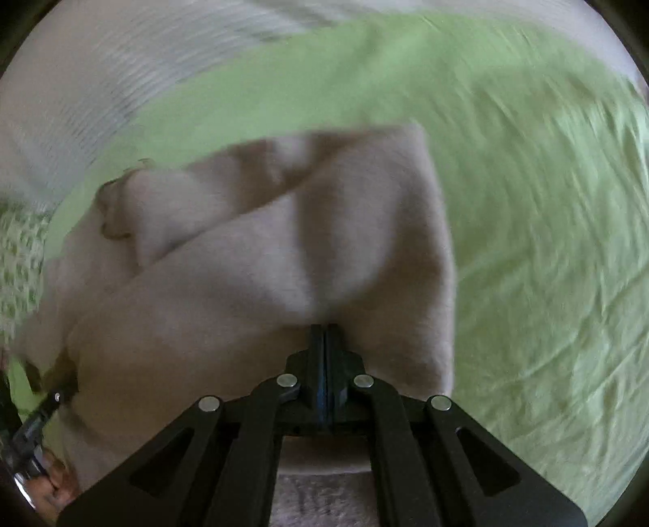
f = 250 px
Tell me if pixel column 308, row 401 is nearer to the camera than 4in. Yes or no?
yes

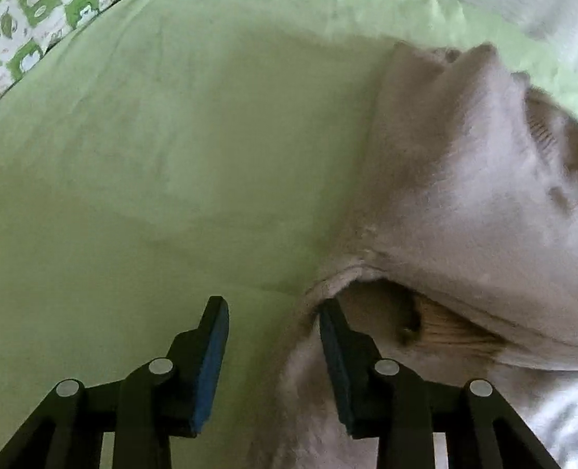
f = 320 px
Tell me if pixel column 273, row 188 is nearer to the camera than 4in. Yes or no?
no

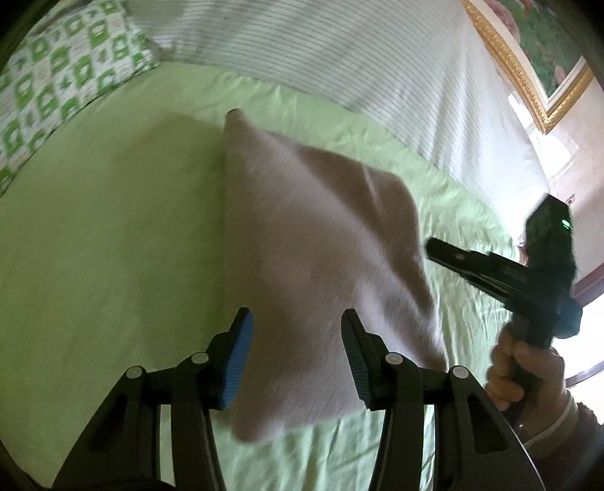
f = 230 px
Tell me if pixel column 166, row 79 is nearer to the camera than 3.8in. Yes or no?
no

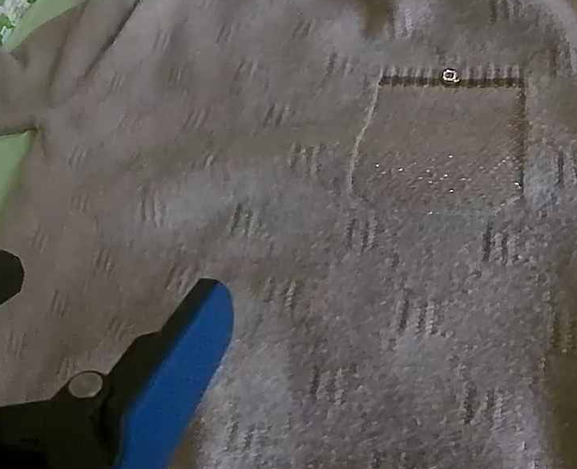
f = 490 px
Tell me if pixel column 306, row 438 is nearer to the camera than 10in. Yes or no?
yes

